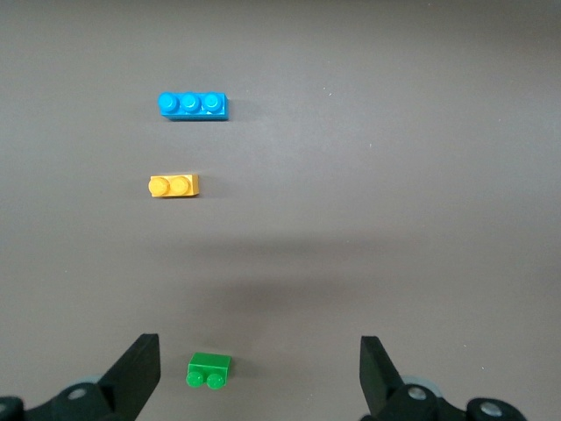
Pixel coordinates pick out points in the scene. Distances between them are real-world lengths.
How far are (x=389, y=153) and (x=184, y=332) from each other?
0.45m

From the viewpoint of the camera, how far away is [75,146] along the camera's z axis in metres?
0.53

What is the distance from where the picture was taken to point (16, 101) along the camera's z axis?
0.52m

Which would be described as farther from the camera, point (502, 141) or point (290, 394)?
point (290, 394)

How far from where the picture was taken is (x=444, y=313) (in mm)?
572

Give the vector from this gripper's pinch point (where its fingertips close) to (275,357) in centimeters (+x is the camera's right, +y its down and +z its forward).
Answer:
(-0.3, 18.1, 41.1)

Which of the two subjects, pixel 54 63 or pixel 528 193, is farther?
pixel 528 193

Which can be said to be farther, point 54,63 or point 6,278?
point 6,278

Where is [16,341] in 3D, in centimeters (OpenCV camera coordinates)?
(-44.8, 21.3, 56.5)

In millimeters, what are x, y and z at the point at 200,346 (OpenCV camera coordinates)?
(-140, 224, 572)

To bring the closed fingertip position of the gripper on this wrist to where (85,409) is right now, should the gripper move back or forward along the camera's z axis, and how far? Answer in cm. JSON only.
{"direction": "back", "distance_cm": 6.7}

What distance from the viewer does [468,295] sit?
569mm

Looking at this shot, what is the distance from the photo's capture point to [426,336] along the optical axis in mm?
576

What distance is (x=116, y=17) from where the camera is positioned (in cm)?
51.4

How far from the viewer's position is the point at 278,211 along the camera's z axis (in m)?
0.55

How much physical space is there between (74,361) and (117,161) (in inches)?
13.70

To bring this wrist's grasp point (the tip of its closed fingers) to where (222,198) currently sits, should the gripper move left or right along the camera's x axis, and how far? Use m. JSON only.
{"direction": "left", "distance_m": 0.088}

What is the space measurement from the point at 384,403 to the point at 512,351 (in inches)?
24.09

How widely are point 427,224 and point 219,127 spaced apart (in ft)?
1.22

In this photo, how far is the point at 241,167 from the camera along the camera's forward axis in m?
0.54

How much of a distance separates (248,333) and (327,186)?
0.28 meters

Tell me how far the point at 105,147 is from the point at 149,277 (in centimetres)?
21.9

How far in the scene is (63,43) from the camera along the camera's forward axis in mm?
516

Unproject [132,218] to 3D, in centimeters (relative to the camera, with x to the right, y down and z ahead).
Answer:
(-24.3, 0.7, 54.7)

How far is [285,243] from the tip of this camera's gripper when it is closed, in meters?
0.39
